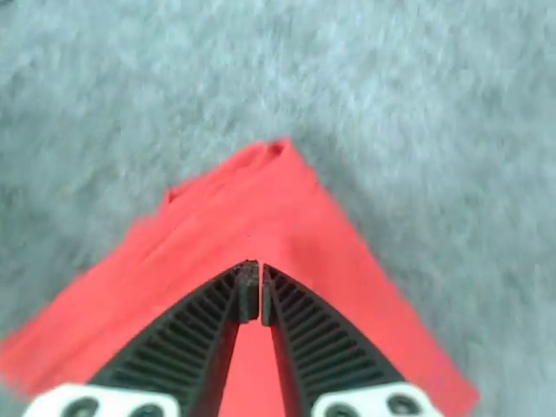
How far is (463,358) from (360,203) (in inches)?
3.94

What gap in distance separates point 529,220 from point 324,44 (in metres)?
0.121

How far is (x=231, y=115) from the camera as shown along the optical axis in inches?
6.18

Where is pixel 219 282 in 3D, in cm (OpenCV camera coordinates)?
(-2.0, 2.3, 11.9)

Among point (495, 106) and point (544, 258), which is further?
point (544, 258)

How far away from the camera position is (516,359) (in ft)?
0.659

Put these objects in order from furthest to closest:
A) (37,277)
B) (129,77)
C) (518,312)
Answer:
(518,312), (37,277), (129,77)

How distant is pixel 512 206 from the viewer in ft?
0.581

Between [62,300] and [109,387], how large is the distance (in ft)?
0.342

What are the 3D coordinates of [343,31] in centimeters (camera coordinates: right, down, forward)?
(2.2, -6.8, 15.1)

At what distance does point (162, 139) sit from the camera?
157mm

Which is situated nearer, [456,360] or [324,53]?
[324,53]

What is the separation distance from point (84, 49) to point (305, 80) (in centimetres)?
8.3

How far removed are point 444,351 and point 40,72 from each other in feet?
0.709

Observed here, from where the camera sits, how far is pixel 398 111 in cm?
16.2

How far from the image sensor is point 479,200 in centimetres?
17.5

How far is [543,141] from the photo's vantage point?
6.67 inches

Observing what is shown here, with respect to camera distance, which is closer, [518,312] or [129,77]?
[129,77]

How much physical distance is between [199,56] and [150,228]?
7.2cm

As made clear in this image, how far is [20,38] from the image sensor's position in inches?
5.63

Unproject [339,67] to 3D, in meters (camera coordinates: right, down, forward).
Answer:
(0.021, -0.056, 0.155)

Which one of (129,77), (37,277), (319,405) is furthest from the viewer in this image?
(37,277)

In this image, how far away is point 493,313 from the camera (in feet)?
0.630
